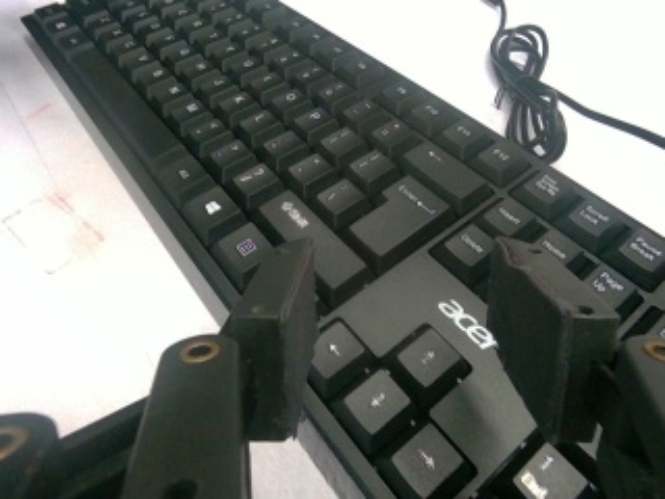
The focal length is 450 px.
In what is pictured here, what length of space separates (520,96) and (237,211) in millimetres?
148

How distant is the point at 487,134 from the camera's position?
7.09 inches

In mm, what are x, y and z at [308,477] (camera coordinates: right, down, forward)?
(-6, 63, 126)

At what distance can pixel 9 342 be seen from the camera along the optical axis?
0.160m

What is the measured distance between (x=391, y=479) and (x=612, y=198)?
151 millimetres

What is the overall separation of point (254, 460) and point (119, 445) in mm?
74

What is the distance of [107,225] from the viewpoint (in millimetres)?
192

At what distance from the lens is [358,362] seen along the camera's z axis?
0.127 metres

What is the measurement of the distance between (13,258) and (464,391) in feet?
0.576

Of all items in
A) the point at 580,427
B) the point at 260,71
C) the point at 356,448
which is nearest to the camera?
the point at 580,427

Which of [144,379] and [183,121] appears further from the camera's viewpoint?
[183,121]

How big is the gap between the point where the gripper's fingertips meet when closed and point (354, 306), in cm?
3.2

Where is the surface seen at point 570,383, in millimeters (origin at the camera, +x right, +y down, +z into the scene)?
(38, 21, 70)

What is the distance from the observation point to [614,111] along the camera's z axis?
0.731 ft

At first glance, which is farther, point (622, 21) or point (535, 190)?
point (622, 21)

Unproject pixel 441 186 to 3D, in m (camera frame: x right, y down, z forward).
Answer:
(0.040, -0.023, 0.163)

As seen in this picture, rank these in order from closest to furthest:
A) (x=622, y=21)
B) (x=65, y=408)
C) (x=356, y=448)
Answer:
(x=356, y=448), (x=65, y=408), (x=622, y=21)

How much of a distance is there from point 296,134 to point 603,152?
0.142m

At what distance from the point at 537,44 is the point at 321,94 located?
0.452 feet

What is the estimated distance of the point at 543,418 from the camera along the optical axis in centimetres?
7.5

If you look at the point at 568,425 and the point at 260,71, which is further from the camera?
the point at 260,71

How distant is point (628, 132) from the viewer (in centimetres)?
14.8

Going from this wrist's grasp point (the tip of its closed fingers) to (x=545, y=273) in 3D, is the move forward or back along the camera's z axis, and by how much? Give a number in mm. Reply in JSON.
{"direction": "back", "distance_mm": 31}

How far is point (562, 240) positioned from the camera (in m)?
0.144

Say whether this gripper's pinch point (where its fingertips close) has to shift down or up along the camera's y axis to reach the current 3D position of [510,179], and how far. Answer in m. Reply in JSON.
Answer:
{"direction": "up", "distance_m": 0.033}

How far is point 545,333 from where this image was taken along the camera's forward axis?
0.242ft

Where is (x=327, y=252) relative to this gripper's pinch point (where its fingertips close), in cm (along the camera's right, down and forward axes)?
(-1.8, -0.5, 3.8)
